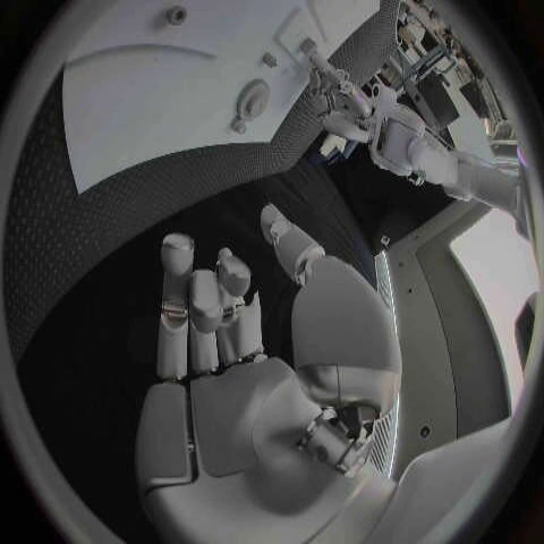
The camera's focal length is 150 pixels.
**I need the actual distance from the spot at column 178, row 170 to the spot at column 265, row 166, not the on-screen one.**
0.333 metres

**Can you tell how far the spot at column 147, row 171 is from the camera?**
0.145 metres

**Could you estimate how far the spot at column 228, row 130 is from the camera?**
0.208 metres

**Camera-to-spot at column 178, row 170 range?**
0.193 metres

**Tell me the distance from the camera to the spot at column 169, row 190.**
0.209 metres

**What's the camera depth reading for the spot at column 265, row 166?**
0.458 metres

